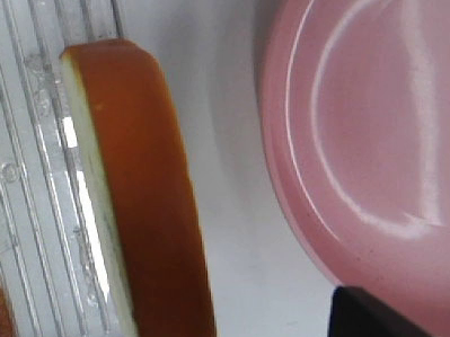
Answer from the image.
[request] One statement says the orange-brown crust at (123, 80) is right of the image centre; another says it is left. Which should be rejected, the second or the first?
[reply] the first
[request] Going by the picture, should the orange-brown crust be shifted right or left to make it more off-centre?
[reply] left
